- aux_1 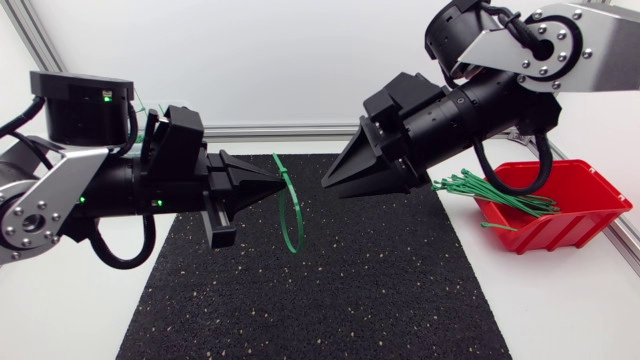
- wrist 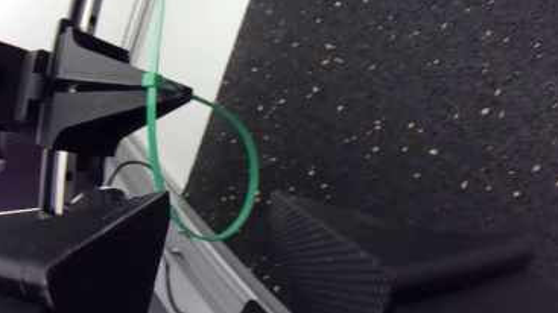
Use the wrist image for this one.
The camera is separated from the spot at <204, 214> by 500 mm.
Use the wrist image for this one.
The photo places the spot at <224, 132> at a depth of 479 mm.
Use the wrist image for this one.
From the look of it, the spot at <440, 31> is 279 mm from the camera.
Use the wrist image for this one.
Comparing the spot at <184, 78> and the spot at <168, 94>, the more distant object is the spot at <184, 78>.
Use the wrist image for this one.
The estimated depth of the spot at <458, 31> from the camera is 267 mm.
